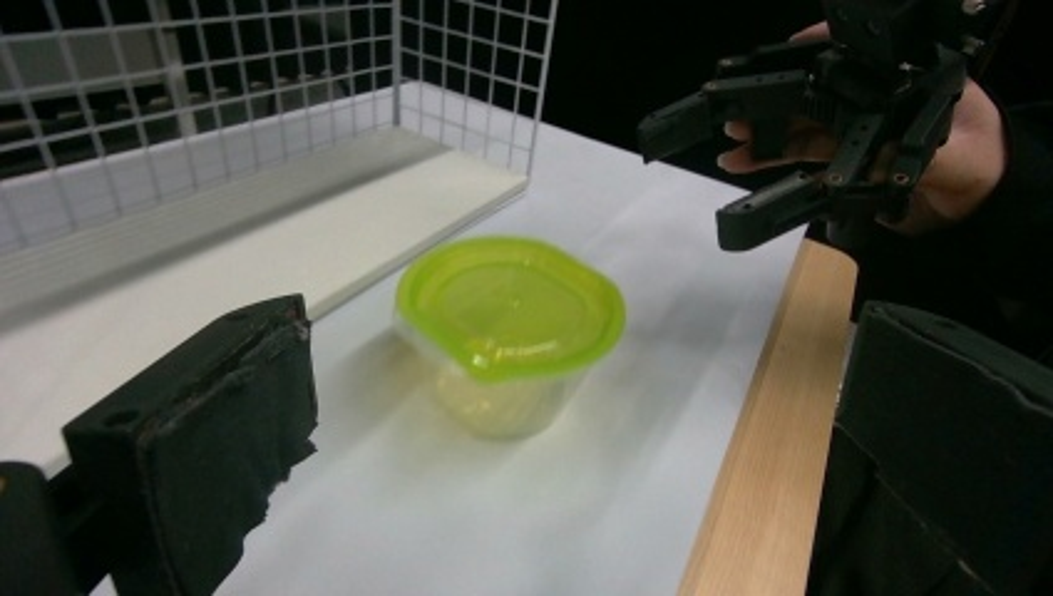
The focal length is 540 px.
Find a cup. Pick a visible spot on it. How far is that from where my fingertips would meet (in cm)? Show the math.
Where the fingertips would meet: at (572, 334), depth ≈ 11.4 cm
Cup: at (502, 383), depth ≈ 21.2 cm
Forward = object depth − fingertip depth = 21.2 − 11.4 = 9.8 cm
Right of the fingertips ≈ -1.9 cm
Down from the fingertips ≈ 2.6 cm
Distance = √(forward² + right² + down²) = √(9.8² + (-1.9)² + 2.6²) = 10.3 cm
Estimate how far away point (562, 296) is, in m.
0.267
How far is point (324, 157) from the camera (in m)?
0.449
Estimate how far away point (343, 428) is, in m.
0.255
